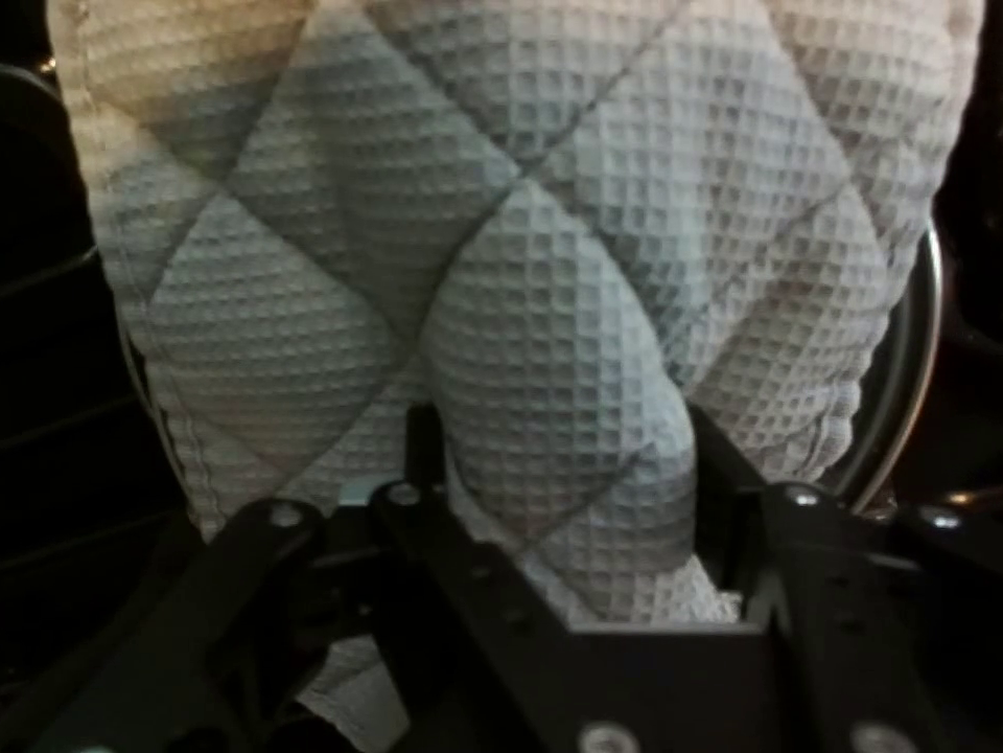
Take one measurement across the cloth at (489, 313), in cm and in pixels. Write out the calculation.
Actual size ~ 15.2 cm
Edge pixels: (120, 313), (886, 313)
Apparent size = 886 - 120 = 766 px
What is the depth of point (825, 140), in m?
0.137
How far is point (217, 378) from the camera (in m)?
0.154
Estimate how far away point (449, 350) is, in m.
0.138
